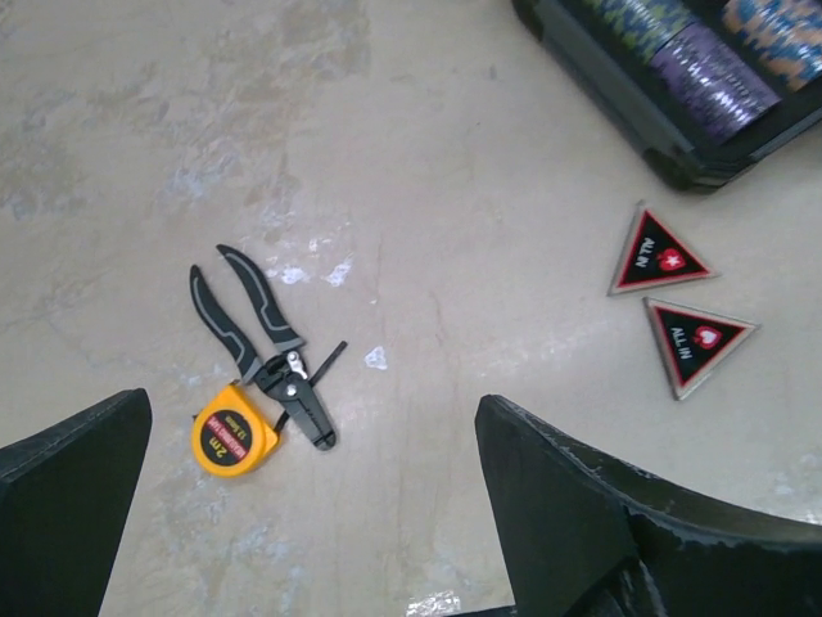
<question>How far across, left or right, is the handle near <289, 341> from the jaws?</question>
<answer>30 mm left to line up with the handle near <289, 341>.</answer>
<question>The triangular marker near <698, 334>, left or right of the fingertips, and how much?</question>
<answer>That's 241 mm right.</answer>
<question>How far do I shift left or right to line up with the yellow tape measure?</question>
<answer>It's 68 mm left.</answer>
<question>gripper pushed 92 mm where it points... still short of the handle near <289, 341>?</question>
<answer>yes</answer>
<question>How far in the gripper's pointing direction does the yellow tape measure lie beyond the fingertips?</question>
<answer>118 mm more.</answer>
